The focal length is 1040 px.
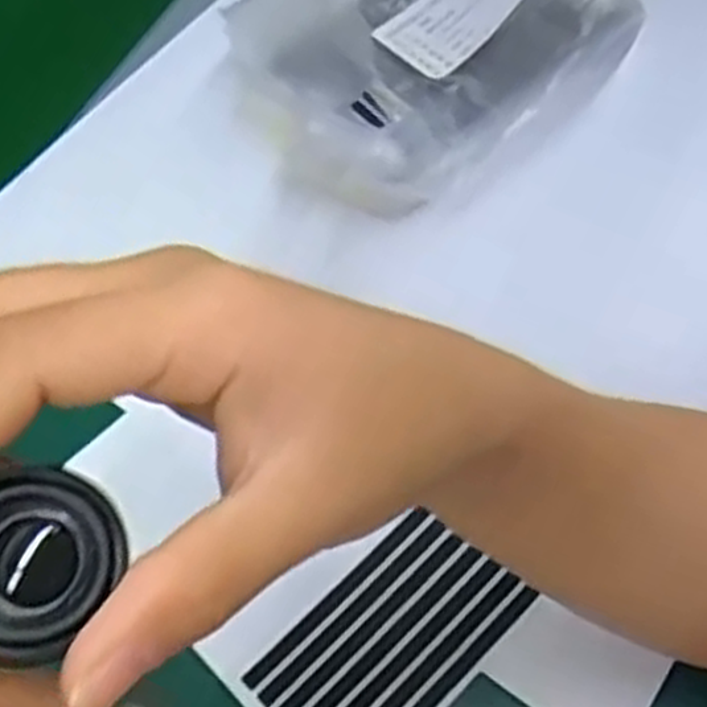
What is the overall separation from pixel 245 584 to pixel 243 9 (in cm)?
39.4

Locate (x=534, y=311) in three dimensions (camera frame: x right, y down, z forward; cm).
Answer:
(10.6, -2.5, 60.5)

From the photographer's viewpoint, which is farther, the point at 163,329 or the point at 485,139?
the point at 485,139

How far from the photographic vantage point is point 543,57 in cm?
50.3

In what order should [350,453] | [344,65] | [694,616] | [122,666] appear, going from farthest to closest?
[344,65], [694,616], [350,453], [122,666]

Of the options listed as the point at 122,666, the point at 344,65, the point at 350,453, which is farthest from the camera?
the point at 344,65

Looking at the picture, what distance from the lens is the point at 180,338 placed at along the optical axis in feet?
0.596

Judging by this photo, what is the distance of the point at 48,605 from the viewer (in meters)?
0.178

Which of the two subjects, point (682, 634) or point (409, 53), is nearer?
point (682, 634)

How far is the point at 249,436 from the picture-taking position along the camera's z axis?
192 millimetres

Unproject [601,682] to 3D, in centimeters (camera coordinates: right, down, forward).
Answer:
(9.5, 12.6, 40.5)

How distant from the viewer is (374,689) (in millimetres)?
413

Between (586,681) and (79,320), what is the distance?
29.7 cm

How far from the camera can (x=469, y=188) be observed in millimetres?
513

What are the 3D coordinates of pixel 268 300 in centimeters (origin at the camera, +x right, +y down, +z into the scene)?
(-1.6, -1.0, 19.7)

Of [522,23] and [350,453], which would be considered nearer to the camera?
[350,453]

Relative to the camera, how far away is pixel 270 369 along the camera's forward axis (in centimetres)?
19.0

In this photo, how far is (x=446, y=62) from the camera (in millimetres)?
523

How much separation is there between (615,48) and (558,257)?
4.80 inches

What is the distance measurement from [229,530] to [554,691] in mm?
266

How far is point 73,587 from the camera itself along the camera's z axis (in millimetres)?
179

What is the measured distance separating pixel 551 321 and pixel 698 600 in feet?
0.932
